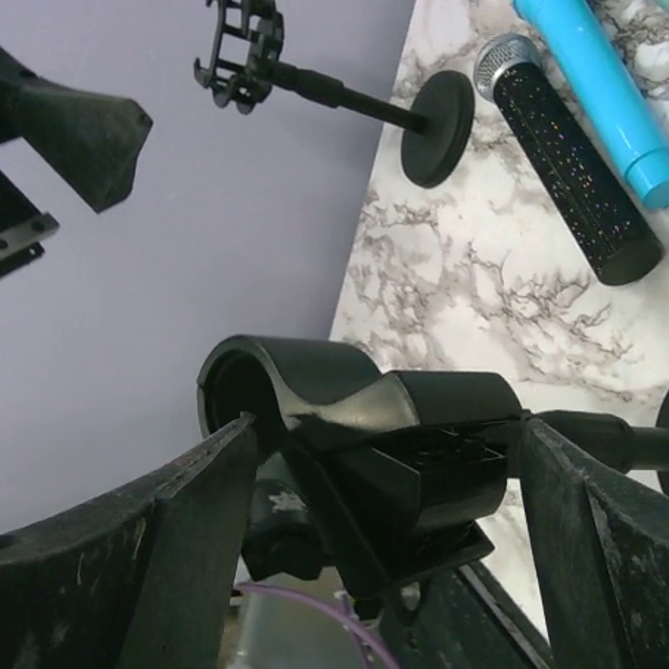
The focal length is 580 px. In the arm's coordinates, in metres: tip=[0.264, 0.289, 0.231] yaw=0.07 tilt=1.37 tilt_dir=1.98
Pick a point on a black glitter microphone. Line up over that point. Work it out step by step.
Black glitter microphone: at (621, 248)
Going straight down, the gripper lands at: (409, 433)
Offset right in the picture ≈ -0.054 m (as if seen from straight overhead; perspective puts the point's pixel right of the landing spot)
Offset up in the picture ≈ 0.124 m
Picture right, in the arm's axes = (cos(yaw), sin(yaw)) = (cos(0.07), sin(0.07)) = (0.998, 0.070)
Picture up, in the arm's axes = (-sin(yaw), cos(yaw)) = (-0.070, 0.998)
Move = offset right × picture right + offset up × picture up = -0.054 × (0.998, 0.070) + 0.124 × (-0.070, 0.998) = (-0.063, 0.120) m
New position = tip + move = (0.264, 0.289) + (-0.063, 0.120) = (0.201, 0.409) m
Length of the move = √((-0.063)² + 0.120²) = 0.136 m
Lined up to begin with (within 0.02 m)? 0.136 ≥ 0.02, so no
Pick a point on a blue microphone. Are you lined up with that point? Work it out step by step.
Blue microphone: at (640, 152)
Going straight down, the gripper lands at: (409, 433)
Offset right in the picture ≈ -0.037 m (as if seen from straight overhead; perspective puts the point's pixel right of the landing spot)
Offset up in the picture ≈ 0.176 m
Picture right, in the arm's axes = (cos(yaw), sin(yaw)) = (cos(0.07), sin(0.07)) = (0.998, 0.070)
Picture up, in the arm's axes = (-sin(yaw), cos(yaw)) = (-0.070, 0.998)
Move = offset right × picture right + offset up × picture up = -0.037 × (0.998, 0.070) + 0.176 × (-0.070, 0.998) = (-0.049, 0.173) m
New position = tip + move = (0.264, 0.289) + (-0.049, 0.173) = (0.215, 0.462) m
Length of the move = √((-0.049)² + 0.173²) = 0.180 m
Lined up (within 0.02 m)? 0.180 ≥ 0.02, so no
